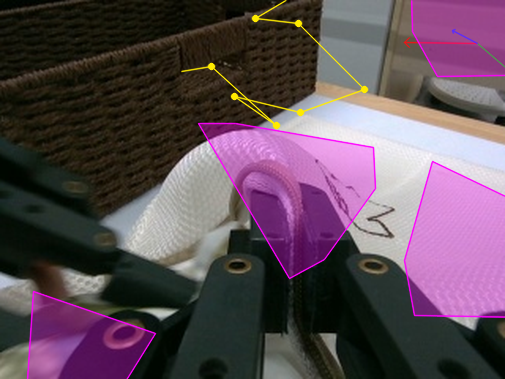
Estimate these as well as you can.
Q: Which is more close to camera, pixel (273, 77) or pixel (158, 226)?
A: Pixel (158, 226).
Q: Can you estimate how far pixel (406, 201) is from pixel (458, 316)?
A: About 105 millimetres.
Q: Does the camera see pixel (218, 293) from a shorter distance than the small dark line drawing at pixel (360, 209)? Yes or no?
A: Yes.
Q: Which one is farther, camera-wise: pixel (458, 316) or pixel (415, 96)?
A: Pixel (415, 96).
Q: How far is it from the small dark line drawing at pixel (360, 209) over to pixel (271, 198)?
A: About 190 millimetres.
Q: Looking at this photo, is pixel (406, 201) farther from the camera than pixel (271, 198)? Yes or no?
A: Yes.
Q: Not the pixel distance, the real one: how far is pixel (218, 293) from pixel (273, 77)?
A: About 349 millimetres.
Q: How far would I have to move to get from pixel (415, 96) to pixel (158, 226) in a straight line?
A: About 1842 millimetres.
